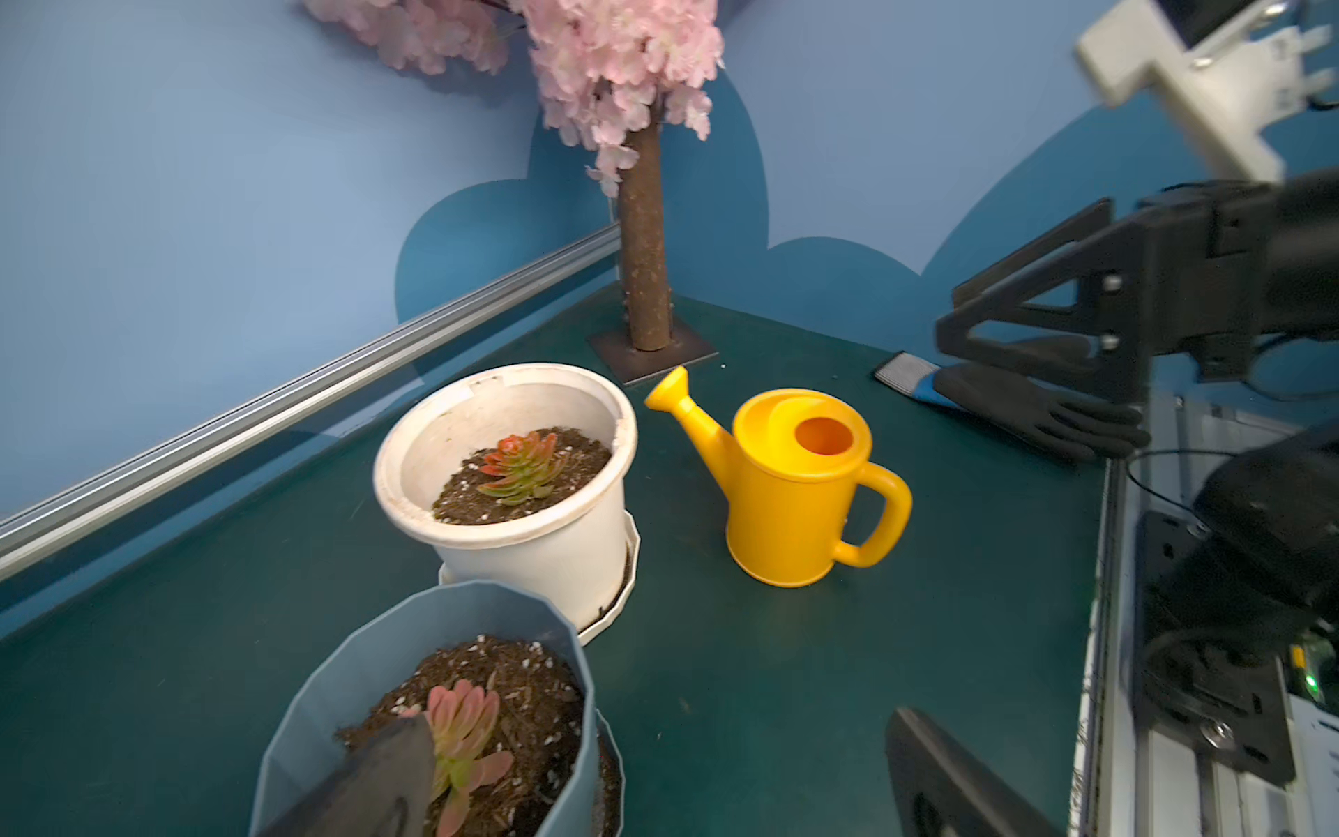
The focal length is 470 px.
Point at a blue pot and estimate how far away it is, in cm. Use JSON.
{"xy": [448, 614], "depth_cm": 25.2}
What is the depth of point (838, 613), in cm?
36.0
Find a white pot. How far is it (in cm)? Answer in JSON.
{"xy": [560, 553], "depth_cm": 28.3}
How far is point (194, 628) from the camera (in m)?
0.374
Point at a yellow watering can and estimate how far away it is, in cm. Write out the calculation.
Pixel: (792, 463)
Endpoints: (725, 494), (860, 417)
Size in the image = sqrt((860 - 725)**2 + (494 - 417)**2) = 155 px
Actual size ~ 10.9 cm
Distance from the camera = focal length * actual size / size in the image = 470 * 10.9 / 155 = 33.1 cm
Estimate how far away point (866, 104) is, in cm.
52.0
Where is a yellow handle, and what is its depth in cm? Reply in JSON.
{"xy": [862, 556], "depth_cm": 35.6}
